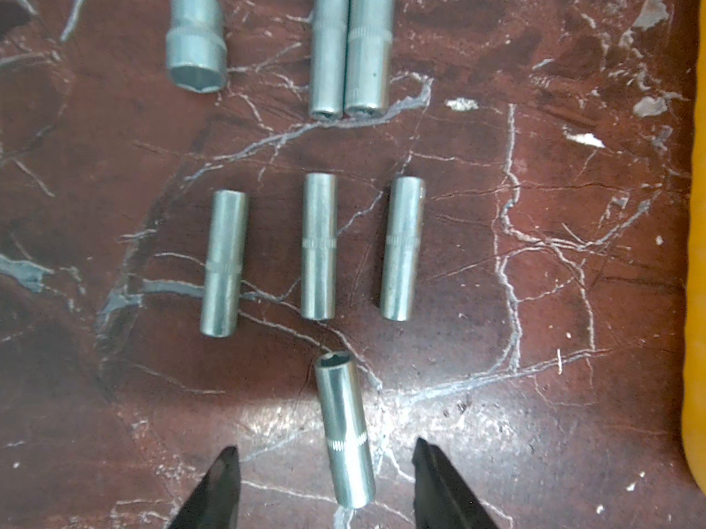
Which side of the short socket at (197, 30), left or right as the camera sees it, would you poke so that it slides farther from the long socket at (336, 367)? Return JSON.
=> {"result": "right"}
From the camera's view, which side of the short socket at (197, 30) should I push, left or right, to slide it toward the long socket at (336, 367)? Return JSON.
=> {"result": "left"}
